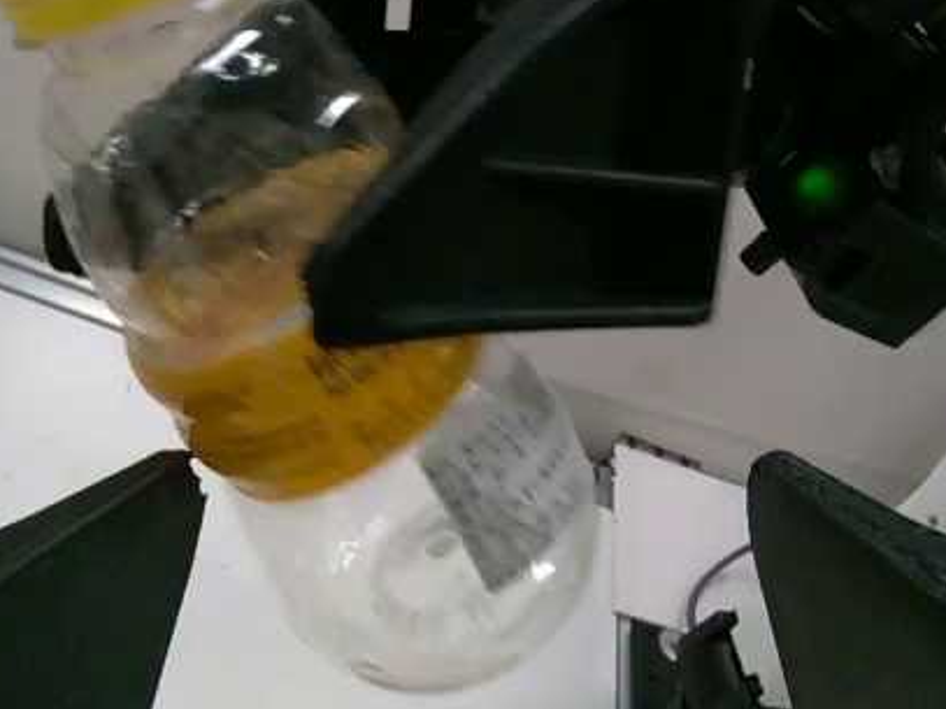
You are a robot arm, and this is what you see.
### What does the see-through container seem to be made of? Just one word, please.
Plastic

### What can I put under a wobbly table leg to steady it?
A folded piece of cardboard

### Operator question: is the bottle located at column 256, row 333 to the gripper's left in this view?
Yes

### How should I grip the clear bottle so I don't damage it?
Gently, without squeezing too hard

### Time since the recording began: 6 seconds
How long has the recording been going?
The recording has been going for 6 seconds.

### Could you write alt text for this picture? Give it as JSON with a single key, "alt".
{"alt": "A clear bottle with a yellow cap and an orange band, tilted among black gripper parts above a white surface"}

